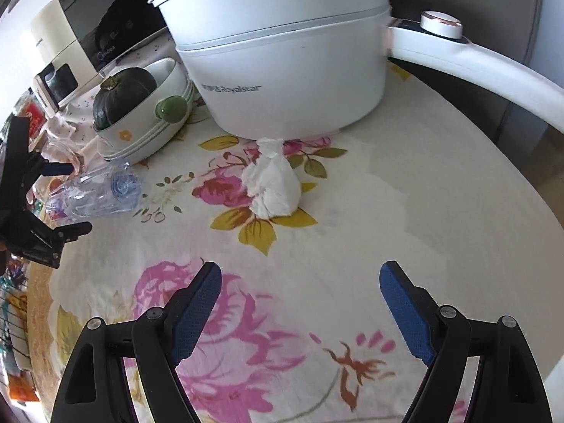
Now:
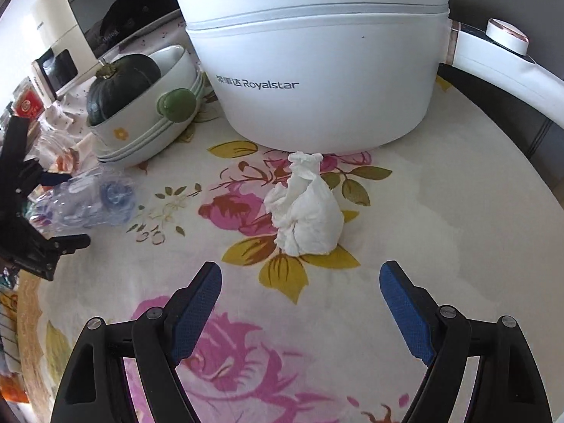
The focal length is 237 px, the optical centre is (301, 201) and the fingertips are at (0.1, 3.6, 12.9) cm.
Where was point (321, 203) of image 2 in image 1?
[280, 173]
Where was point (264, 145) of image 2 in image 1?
[243, 137]
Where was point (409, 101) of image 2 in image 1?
[355, 91]
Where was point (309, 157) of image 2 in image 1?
[273, 140]
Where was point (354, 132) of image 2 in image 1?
[312, 121]
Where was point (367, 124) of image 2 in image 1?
[320, 113]
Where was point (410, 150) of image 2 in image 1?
[365, 132]
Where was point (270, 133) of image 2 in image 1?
[247, 127]
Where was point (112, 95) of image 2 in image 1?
[116, 103]
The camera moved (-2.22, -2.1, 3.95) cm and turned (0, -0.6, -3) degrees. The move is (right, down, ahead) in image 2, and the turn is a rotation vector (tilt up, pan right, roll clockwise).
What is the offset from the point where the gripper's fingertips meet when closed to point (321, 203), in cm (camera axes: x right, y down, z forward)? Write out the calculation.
Match in image 1: (280, 173)
Lens distortion: small
With the camera's turn undone = (280, 173) rotated by (0, 0.6, 3) degrees = (284, 172)
Parallax in x = 284 - 321 = -37 px
Pixels from centre = 284 - 301 = -17 px
Depth = (focal length × move right - pixels from centre × move ahead) / parallax = (237 × (-2.22) - (-17) × 3.95) / (-37) = (-526.14 - (-67.15)) / (-37) = -458.99 / (-37) = 12.4 cm
Right of the camera = (x - centre x) × depth / focal length = (321 - 301) × 12.4 / 237 = 1.0 cm
Down from the camera = (y - centre y) × depth / focal length = (203 - 201) × 12.4 / 237 = 0.1 cm
From the fingertips = (right, down, depth) - fingertips = (1.0, 0.1, 12.4) - (0.1, 3.6, 12.9) = (0.9, -3.5, -0.5) cm
Would the fingertips close on that exact spot? no
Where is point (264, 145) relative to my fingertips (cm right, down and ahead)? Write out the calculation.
Match in image 1: (243, 137)
Lens distortion: too large to triangulate
Depth ≈ 18.3 cm
Right of the camera ≈ -3.0 cm
Down from the camera ≈ -4.5 cm
From the fingertips = (right, down, depth) - fingertips = (-3.0, -4.5, 18.3) - (0.1, 3.6, 12.9) = (-3.1, -8.1, 5.4) cm
Would the fingertips close on that exact spot? no
